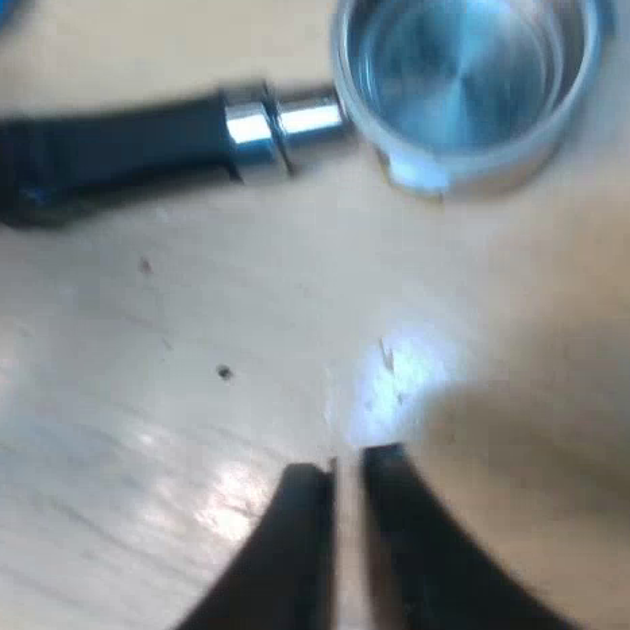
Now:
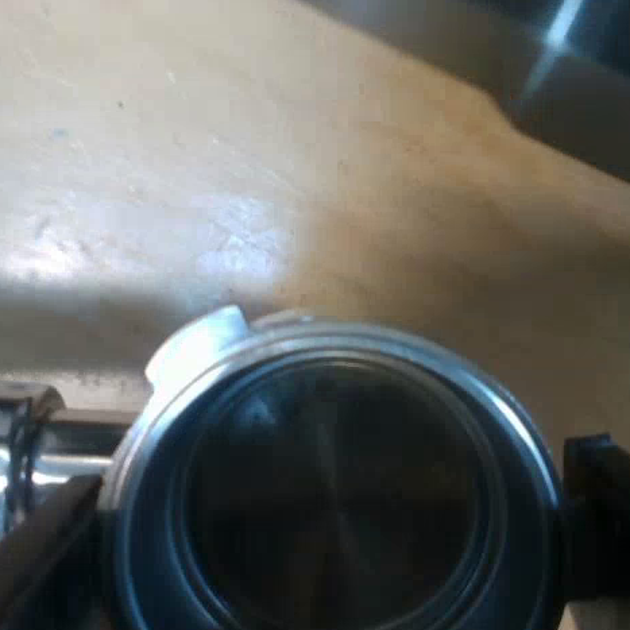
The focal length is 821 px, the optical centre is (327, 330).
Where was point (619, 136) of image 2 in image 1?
out of view
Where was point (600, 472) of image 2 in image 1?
on the gripper
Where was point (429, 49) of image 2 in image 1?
out of view
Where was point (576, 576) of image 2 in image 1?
out of view
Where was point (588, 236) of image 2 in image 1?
out of view
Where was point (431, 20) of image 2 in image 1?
out of view
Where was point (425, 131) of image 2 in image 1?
out of view
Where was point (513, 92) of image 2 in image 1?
out of view
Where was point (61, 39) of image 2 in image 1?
out of view
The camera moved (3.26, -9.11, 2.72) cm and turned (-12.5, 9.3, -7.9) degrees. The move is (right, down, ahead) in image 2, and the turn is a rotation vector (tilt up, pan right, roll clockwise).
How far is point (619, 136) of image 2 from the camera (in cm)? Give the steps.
In image 1: out of view, so can't triangulate
Depth by eye ≈ 17.9 cm
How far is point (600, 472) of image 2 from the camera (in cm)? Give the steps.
In image 1: it moves with the camera, so can't triangulate
Depth by eye ≈ 10.6 cm
